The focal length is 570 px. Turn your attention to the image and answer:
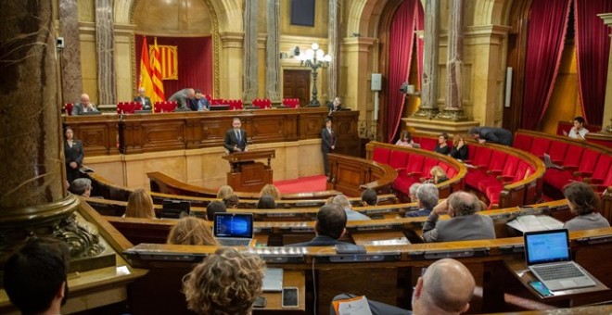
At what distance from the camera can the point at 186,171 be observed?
392 inches

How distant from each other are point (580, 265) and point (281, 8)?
10959 millimetres

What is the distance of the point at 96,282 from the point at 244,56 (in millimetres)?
10311

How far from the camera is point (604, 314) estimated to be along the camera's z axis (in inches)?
88.2

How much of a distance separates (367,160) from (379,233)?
516 centimetres

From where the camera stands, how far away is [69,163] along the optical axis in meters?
7.77

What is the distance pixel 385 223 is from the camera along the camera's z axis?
4.02m

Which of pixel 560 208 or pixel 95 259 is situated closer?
pixel 95 259

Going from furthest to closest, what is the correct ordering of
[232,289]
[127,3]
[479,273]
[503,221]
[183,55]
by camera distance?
1. [183,55]
2. [127,3]
3. [503,221]
4. [479,273]
5. [232,289]

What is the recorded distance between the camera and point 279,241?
4000 mm

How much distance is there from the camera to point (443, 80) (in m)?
11.4

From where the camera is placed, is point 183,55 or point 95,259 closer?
point 95,259

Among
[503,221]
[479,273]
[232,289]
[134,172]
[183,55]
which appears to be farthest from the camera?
[183,55]

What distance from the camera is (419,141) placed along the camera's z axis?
1072 cm

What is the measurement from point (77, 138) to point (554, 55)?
28.2ft

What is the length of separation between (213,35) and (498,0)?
6024 millimetres

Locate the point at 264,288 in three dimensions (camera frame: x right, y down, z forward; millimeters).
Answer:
(-194, 618, 2695)

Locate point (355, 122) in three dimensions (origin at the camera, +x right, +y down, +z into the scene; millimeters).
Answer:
(1075, -754, 12406)

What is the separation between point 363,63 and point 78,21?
6560mm

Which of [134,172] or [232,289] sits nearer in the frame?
[232,289]

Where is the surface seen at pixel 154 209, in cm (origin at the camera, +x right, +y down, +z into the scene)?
(-132, 46, 499)

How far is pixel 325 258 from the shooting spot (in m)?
2.90

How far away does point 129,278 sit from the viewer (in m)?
2.72
